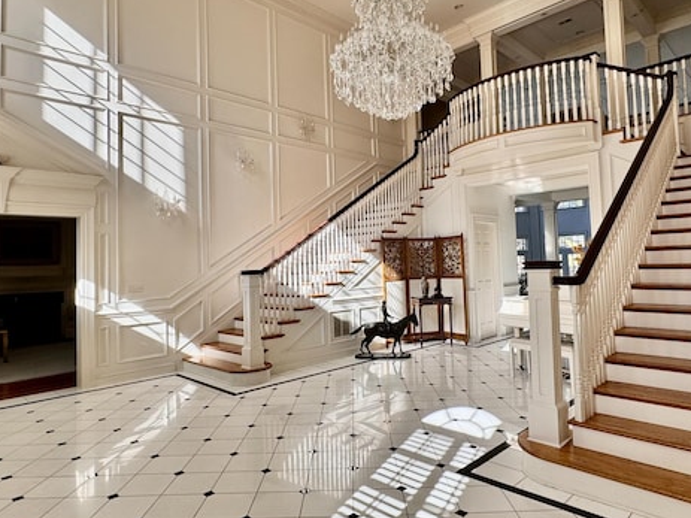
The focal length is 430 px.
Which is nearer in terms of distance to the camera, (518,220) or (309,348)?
(309,348)

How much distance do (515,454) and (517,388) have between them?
1695mm

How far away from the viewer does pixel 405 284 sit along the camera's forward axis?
7696 mm

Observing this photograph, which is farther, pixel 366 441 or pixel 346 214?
pixel 346 214

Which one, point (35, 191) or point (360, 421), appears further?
point (35, 191)

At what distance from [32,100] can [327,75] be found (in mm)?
5181

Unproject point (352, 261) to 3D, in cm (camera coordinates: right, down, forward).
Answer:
(13, 4, 717)

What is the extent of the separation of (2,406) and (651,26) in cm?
1263

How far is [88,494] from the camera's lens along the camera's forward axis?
9.72 ft

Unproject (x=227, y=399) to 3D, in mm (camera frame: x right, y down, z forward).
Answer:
(-1336, 1583, 4982)

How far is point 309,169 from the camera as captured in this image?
324 inches

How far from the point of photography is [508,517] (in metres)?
2.56

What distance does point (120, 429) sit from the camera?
4134mm

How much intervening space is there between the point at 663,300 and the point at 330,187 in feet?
19.7

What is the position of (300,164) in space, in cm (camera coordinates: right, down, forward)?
(-84, -178, 808)

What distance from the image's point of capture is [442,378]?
545 centimetres

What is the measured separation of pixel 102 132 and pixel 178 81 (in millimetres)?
1415

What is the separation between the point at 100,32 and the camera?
577cm

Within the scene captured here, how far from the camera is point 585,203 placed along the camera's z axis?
16.2m

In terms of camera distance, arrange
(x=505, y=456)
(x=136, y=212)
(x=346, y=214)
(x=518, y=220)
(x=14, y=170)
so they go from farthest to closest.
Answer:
1. (x=518, y=220)
2. (x=346, y=214)
3. (x=136, y=212)
4. (x=14, y=170)
5. (x=505, y=456)

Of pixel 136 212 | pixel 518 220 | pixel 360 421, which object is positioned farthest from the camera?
pixel 518 220

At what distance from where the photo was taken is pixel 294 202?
26.0 feet

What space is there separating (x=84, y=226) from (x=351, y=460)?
14.6ft
